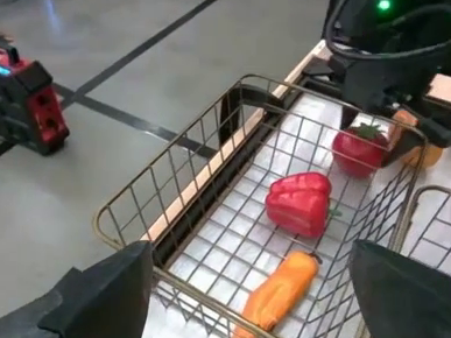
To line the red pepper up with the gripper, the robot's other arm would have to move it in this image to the left.
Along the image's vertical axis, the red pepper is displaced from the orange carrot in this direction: up.
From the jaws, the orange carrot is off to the right as seen in the photo.
